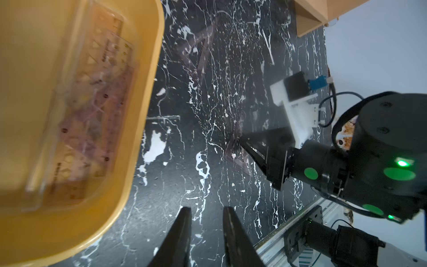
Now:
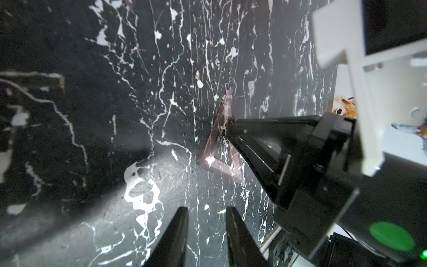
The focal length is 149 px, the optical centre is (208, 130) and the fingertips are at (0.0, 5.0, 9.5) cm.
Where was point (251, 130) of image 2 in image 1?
[254, 137]
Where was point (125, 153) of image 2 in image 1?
[196, 146]
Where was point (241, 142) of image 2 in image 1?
[248, 146]
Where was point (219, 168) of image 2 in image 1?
[239, 161]
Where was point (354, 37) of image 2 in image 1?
[284, 96]
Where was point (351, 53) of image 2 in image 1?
[284, 102]
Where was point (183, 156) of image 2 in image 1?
[220, 151]
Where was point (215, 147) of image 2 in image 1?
[235, 148]
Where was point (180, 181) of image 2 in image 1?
[219, 165]
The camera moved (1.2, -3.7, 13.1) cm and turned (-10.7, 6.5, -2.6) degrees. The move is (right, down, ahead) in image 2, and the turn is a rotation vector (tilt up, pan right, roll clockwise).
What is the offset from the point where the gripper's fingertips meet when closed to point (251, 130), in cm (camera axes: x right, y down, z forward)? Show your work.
Same point in image 1: (254, 137)
Lens distortion: small, but non-square pixels can throw off triangulation
Estimated depth ≈ 14.3 cm
Right of the camera = (x - centre x) · depth / focal length = (251 - 208) · 14.3 / 149 = 4.1 cm
Down from the camera = (y - centre y) · depth / focal length = (130 - 130) · 14.3 / 149 = 0.0 cm
Offset = (right, down, depth) - fingertips = (4.1, 0.0, 14.3) - (0.0, 5.0, 9.5) = (4.1, -5.0, 4.8) cm
If I closed now, would that point be between the fingertips? no
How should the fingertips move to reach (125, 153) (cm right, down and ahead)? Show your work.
Same point in image 1: (196, 146)
Lens distortion: small
Without the rotation = (196, 146) rotated by (10.7, -6.5, 2.6) degrees = (179, 117)
Shift in x = 179 - 125 = 54 px
Pixels from centre = 179 - 208 = -29 px
Depth = (focal length · move right - pixels from centre · move ahead) / shift = (149 · 1.2 - (-29) · 13.1) / 54 = (178.8 - (-379.9)) / 54 = 558.7 / 54 = 10.3 cm
Right of the camera = (x - centre x) · depth / focal length = (125 - 208) · 10.3 / 149 = -5.7 cm
Down from the camera = (y - centre y) · depth / focal length = (153 - 130) · 10.3 / 149 = 1.6 cm
Offset = (right, down, depth) - fingertips = (-5.7, 1.6, 10.3) - (0.0, 5.0, 9.5) = (-5.7, -3.4, 0.8) cm
If I closed now, would that point be between the fingertips? no
